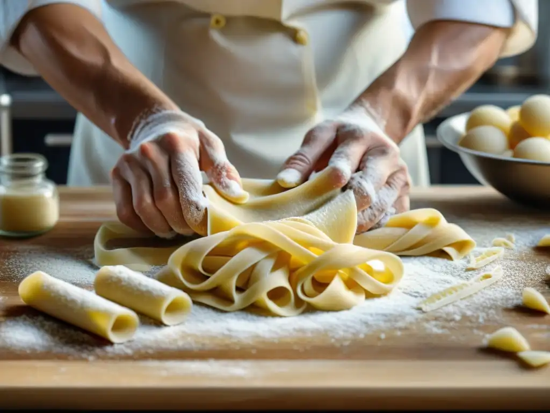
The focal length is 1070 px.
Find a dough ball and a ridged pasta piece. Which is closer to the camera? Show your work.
Dough ball: pixel (485, 140), depth ≈ 136.8 cm
Ridged pasta piece: pixel (460, 291), depth ≈ 106.3 cm
Compare the depths: 106.3 < 136.8
Closer: ridged pasta piece
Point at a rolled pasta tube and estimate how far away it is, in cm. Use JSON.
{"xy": [78, 307], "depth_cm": 97.9}
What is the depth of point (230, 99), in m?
1.445
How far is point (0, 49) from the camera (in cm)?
141.8
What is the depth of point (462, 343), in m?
0.967
